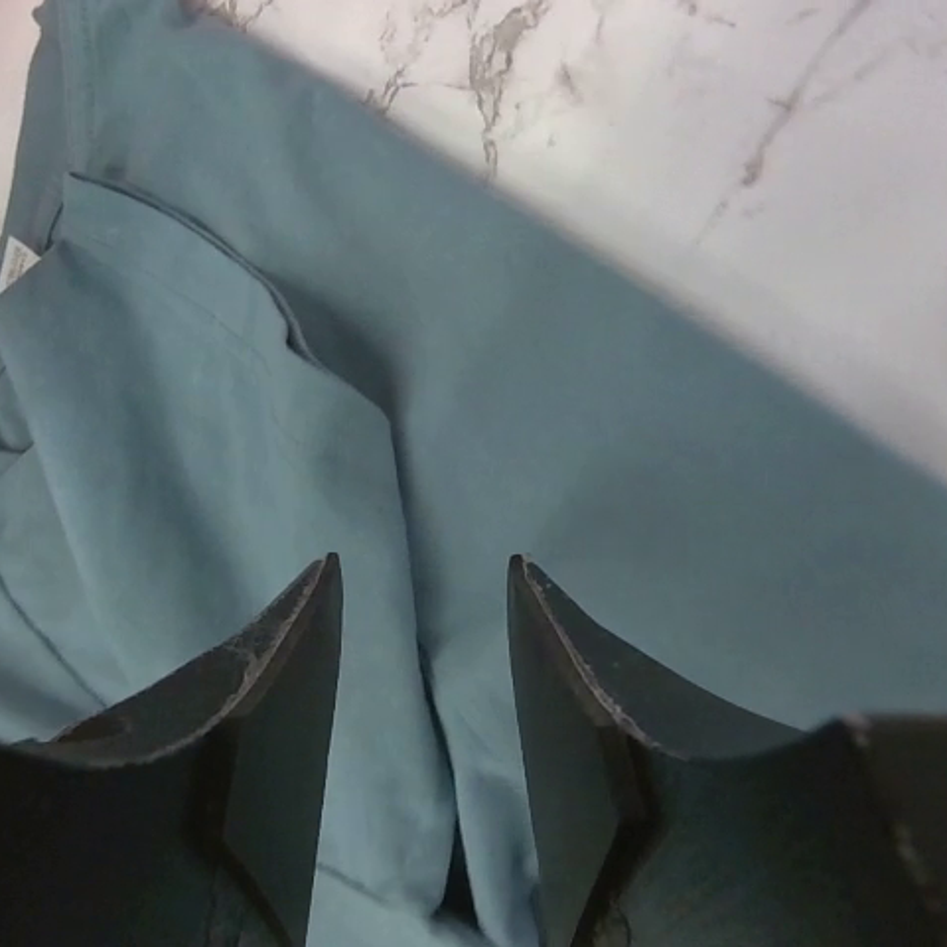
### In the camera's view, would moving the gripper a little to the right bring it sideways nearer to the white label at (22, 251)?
No

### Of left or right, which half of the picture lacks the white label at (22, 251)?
Right

